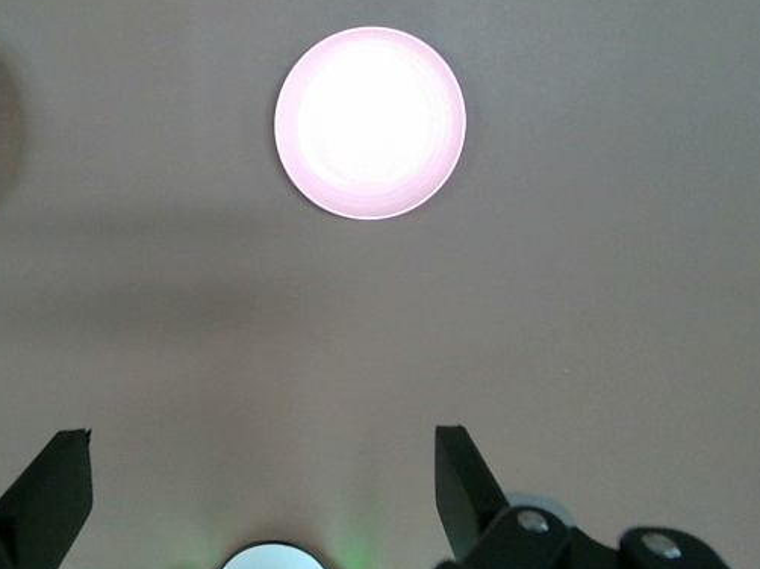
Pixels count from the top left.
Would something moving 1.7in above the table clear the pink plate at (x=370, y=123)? Yep.
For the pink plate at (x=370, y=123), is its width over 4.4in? Yep.
